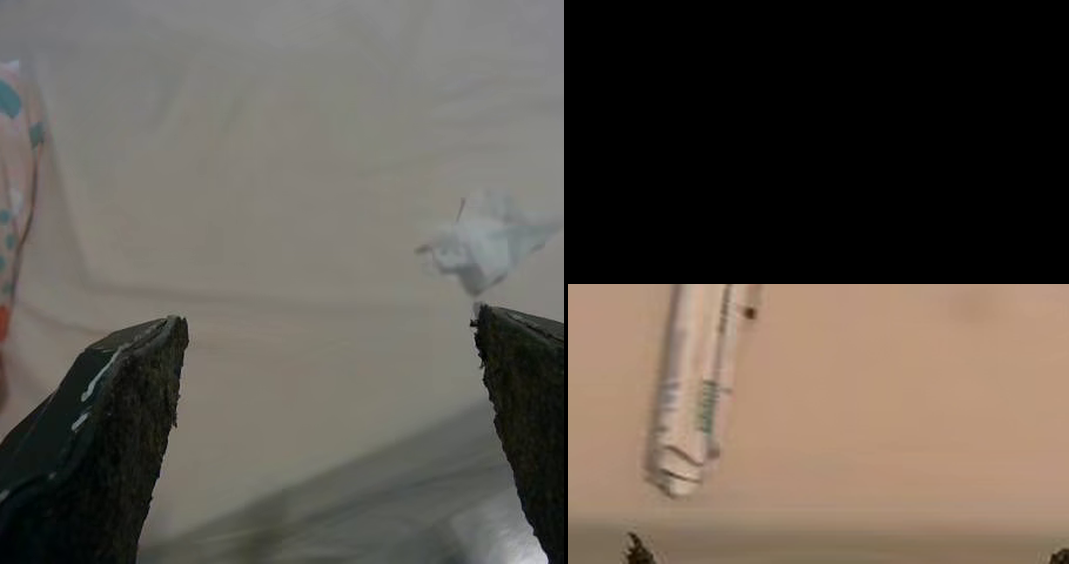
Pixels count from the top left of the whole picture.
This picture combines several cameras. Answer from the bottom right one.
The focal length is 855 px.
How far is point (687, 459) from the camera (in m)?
0.335
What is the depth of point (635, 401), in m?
0.341
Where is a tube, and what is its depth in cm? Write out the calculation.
Location: (704, 338)
Endpoints: (663, 338), (737, 351)
Span in pixels = sqrt((737 - 663)^2 + (351 - 338)^2) = 75 px
Real span ≈ 3.1 cm
Distance from the camera = focal length * real span / span in pixels = 855 * 3.1 / 75 = 35.3 cm
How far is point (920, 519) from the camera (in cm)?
35.8
